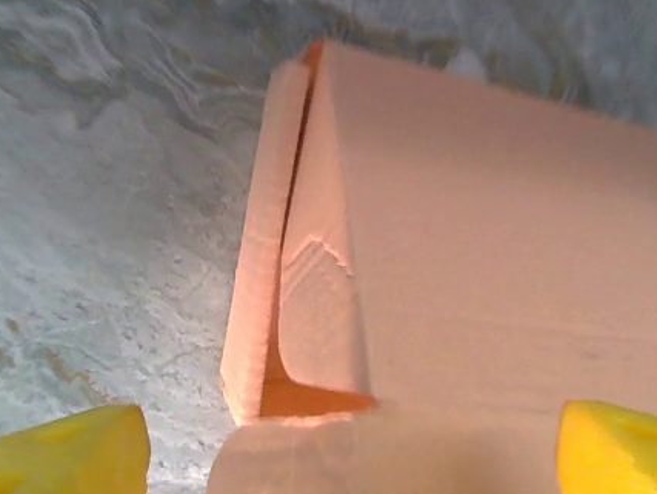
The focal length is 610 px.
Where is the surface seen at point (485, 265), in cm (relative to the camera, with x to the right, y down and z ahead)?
(3.6, 0.4, 13.7)

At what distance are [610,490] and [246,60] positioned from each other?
0.162 m

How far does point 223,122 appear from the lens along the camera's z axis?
195 millimetres

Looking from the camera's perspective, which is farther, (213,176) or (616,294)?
(213,176)

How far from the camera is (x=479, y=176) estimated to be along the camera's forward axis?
6.10 inches

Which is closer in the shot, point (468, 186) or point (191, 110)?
point (468, 186)

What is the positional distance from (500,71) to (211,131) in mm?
112

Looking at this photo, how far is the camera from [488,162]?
0.160 metres

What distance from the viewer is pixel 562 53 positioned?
233 millimetres

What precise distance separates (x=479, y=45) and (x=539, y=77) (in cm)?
2.9

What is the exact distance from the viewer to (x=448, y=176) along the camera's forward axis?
0.494 feet

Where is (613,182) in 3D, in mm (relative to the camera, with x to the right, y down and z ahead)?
(85, -19, 177)

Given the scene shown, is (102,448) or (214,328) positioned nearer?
(102,448)

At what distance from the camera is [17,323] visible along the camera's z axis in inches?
7.19

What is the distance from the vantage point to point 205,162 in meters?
0.195

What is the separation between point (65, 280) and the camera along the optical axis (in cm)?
18.6

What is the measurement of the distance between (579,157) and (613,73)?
3.52 inches
